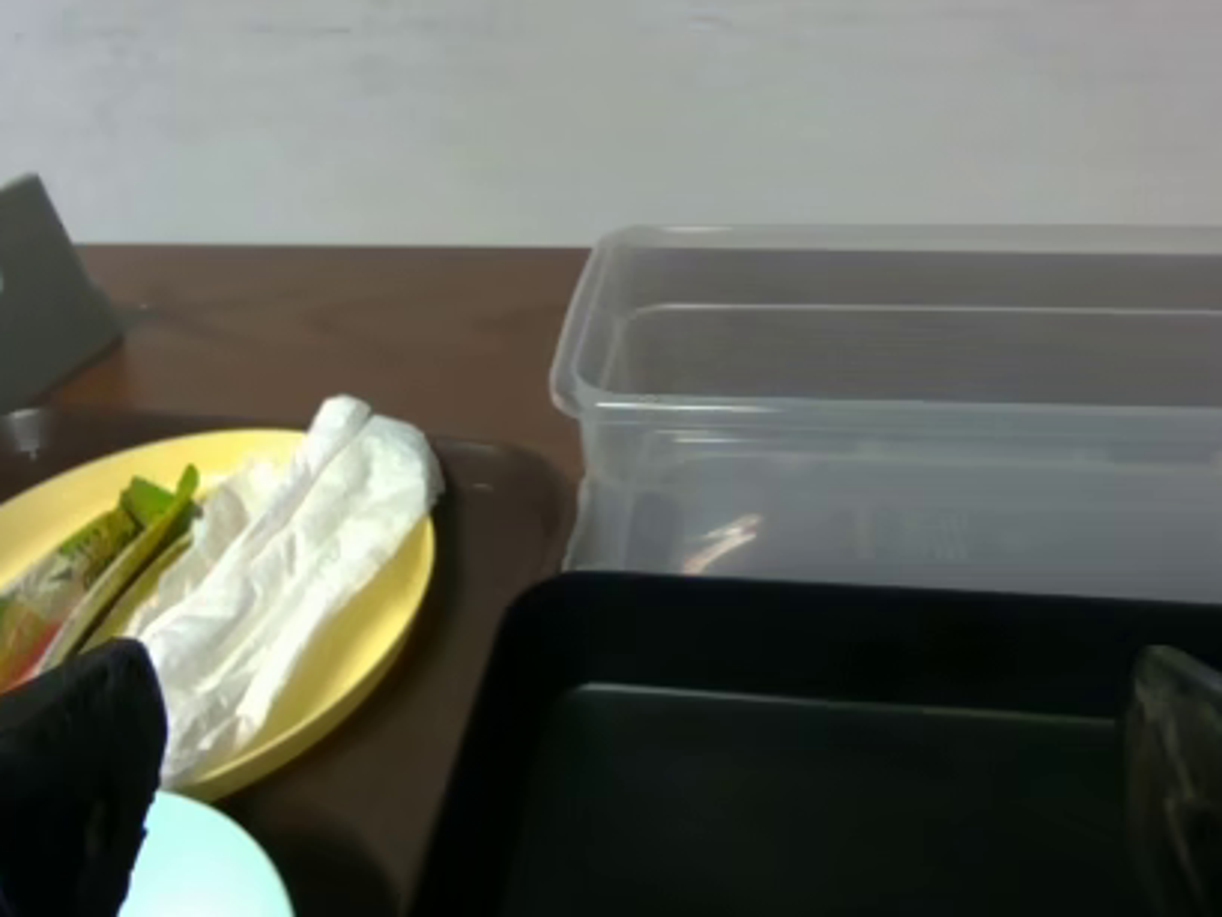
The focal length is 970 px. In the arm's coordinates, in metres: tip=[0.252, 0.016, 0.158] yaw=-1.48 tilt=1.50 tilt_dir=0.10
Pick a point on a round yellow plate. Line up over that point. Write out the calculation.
Round yellow plate: at (34, 518)
Spot straight below the gripper: below the image
Error right in the image ≈ -0.241 m
Error up in the image ≈ 0.229 m
Image right, in the arm's axes = (cos(yaw), sin(yaw)) = (cos(-1.48), sin(-1.48)) = (0.091, -0.996)
Image up, in the arm's axes = (-sin(yaw), cos(yaw)) = (0.996, 0.091)
Move = error right × image right + error up × image up = -0.241 × (0.091, -0.996) + 0.229 × (0.996, 0.091) = (0.206, 0.261) m
Target = tip + move = (0.252, 0.016) + (0.206, 0.261) = (0.458, 0.277) m
Distance to move = √(0.206² + 0.261²) = 0.333 m
Lined up before the move (within 0.02 m)? 0.333 ≥ 0.02, so no
